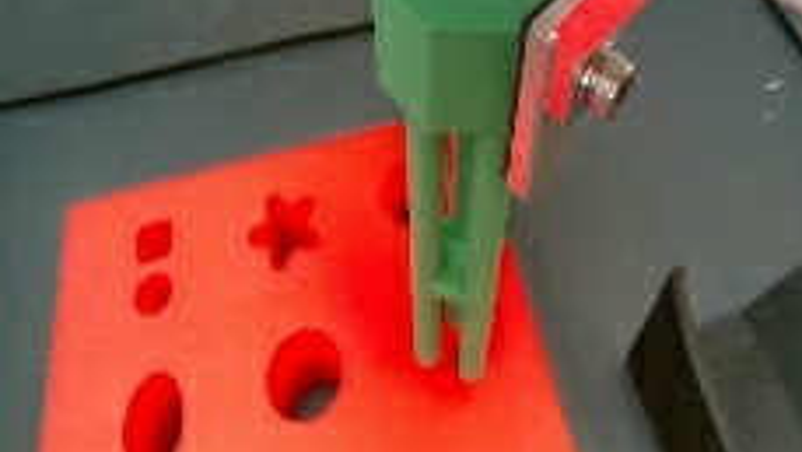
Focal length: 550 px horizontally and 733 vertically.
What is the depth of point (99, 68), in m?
0.396
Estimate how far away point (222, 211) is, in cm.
29.7
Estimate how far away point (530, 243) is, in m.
0.350
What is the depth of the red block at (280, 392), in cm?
25.3
